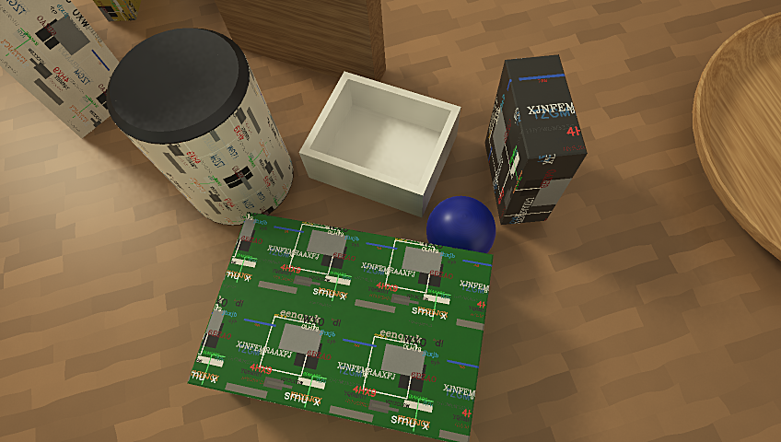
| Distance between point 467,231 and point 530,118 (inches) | 3 inches |
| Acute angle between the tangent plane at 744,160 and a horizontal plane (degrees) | 0 deg |
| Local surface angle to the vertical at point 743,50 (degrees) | 50 deg |
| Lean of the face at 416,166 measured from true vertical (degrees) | 90 deg |
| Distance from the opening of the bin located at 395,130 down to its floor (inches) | 1 inch |
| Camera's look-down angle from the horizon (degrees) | 66 deg |
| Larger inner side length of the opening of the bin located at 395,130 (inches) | 3 inches |
